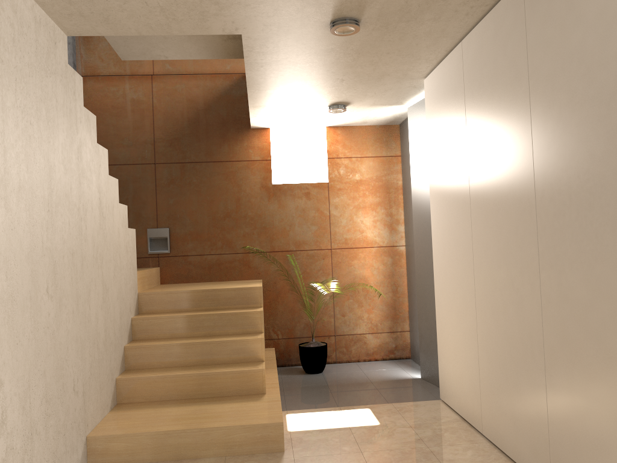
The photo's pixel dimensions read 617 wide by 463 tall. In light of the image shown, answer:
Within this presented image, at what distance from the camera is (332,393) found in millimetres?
4518

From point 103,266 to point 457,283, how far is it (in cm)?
240

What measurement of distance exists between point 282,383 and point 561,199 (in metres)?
3.31

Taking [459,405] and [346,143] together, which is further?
[346,143]

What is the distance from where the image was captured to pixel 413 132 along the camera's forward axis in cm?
486

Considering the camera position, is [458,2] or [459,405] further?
[459,405]

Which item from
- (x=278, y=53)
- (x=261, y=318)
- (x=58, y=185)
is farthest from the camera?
(x=261, y=318)

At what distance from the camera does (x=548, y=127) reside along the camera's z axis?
2417mm

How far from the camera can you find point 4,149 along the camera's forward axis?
7.43 ft

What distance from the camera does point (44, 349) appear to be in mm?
2580

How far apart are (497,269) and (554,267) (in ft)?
1.93

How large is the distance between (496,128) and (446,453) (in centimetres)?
187

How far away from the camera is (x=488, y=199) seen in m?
3.09

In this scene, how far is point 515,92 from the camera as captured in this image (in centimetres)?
271

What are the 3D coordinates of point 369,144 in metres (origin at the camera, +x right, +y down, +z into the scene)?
(0.65, -0.94, 5.76)

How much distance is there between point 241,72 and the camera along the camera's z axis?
5765 millimetres

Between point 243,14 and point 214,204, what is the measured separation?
9.57 feet

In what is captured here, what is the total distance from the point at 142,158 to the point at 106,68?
1053 mm

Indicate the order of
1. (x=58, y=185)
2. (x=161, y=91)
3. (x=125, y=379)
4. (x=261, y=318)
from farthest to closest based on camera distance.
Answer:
(x=161, y=91)
(x=261, y=318)
(x=125, y=379)
(x=58, y=185)

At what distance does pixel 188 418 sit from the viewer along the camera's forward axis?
3.36m

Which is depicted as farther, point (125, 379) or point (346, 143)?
point (346, 143)

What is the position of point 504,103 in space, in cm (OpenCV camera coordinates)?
(104, -68, 284)

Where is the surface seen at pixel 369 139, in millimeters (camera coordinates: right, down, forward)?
(653, -991, 5762)
